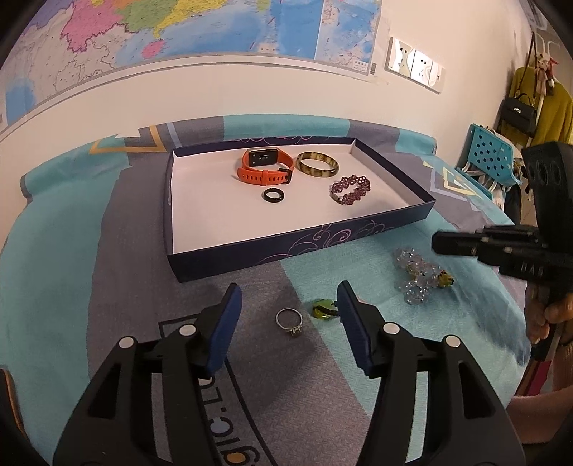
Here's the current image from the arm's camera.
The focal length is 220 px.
Question: Tell me how much more distant the wall near (185,93) is than pixel (298,218).
Answer: The gap is 5.4 cm.

Question: State how much farther from the camera pixel (364,77) is than the dark blue tray near (271,252).
Answer: By about 19.4 cm.

Question: Who is nearer to the camera, pixel (419,316) or pixel (356,91)?
Answer: Closer: pixel (419,316)

Question: Which one's nearer, pixel (304,207) or pixel (373,108)?
Answer: Pixel (304,207) is closer.

Question: Straight-line distance, pixel (373,108) to the wall near (185,93)?
Answer: Looks like 39.3 cm.

Question: Report the depth value at pixel (230,310).
Answer: Somewhere near 9.7 cm.

Question: What's the length of the vector from the dark blue tray near (271,252) to pixel (304,207)?
Answer: About 8.4 cm.

